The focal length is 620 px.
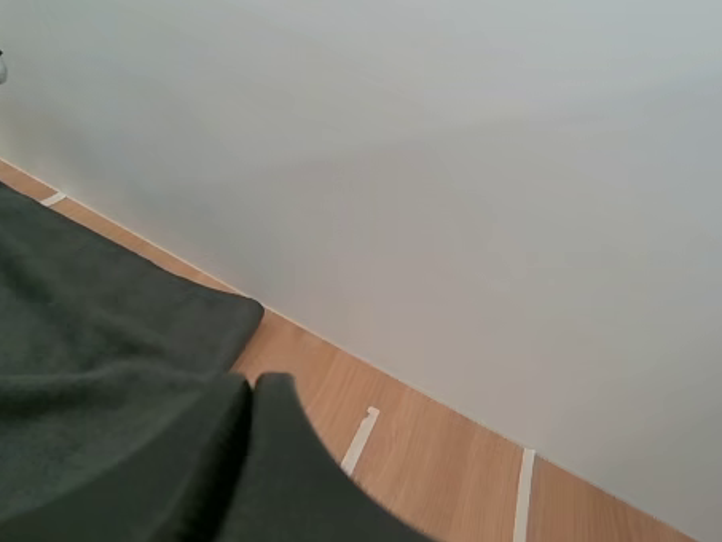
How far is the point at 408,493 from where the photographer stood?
567 mm

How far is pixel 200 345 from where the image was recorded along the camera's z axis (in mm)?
614

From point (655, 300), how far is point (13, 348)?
56.3 cm

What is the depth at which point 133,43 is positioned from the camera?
1.987 feet

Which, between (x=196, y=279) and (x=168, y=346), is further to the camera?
(x=196, y=279)

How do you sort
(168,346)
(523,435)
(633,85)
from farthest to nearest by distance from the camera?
(523,435) → (168,346) → (633,85)

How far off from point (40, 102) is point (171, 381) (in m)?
0.371

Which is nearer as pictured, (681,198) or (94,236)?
(681,198)

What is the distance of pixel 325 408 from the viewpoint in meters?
0.611

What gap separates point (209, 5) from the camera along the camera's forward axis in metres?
0.562

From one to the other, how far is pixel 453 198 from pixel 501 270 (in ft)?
0.271

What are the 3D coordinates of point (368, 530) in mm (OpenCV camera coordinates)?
(1, 26, 64)

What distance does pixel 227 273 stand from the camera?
0.700 meters

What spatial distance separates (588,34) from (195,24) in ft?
1.167

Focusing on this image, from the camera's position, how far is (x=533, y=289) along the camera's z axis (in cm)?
58.9

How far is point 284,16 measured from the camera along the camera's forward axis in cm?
54.4

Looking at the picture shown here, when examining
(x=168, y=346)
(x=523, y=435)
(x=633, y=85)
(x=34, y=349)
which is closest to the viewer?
(x=633, y=85)

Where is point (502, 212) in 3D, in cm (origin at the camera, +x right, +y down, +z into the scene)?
(12.8, -5.3, 56.4)

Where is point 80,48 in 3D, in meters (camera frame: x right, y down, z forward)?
(-0.300, -0.238, 0.628)

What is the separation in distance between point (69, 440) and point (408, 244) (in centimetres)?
34.4

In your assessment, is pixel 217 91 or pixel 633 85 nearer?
pixel 633 85

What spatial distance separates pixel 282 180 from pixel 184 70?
0.488 ft

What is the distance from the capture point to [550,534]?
59.0cm
